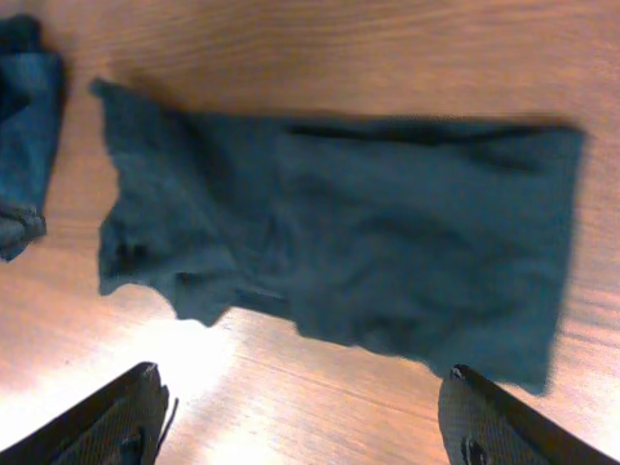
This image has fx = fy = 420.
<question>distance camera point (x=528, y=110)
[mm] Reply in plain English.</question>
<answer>Point (x=528, y=110) lies at roughly 229 mm from the camera.</answer>
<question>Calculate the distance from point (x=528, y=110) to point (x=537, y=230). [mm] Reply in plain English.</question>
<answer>The estimated distance from point (x=537, y=230) to point (x=528, y=110) is 66 mm.</answer>
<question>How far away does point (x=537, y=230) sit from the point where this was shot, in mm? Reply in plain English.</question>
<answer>In camera coordinates, point (x=537, y=230) has a depth of 226 mm.</answer>
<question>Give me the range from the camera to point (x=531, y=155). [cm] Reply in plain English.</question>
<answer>The depth of point (x=531, y=155) is 22.6 cm.</answer>
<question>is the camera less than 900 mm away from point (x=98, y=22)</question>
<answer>yes</answer>
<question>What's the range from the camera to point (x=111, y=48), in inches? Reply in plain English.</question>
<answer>The camera is separated from point (x=111, y=48) by 15.4 in.</answer>
